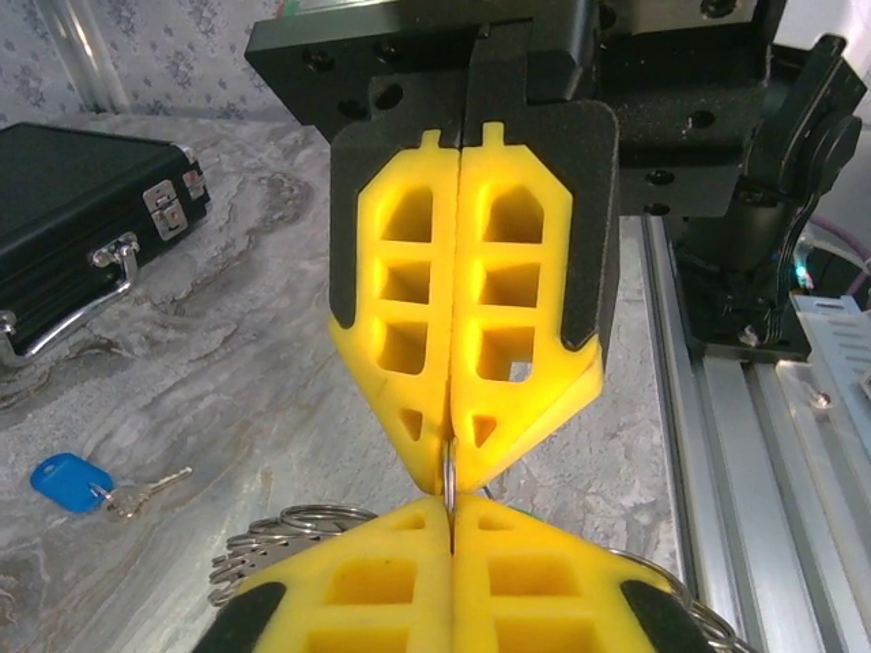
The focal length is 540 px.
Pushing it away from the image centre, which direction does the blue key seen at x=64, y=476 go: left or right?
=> left
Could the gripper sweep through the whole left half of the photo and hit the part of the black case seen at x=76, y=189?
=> yes
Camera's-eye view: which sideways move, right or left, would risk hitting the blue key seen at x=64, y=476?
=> left
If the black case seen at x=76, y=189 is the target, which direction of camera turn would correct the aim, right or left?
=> left
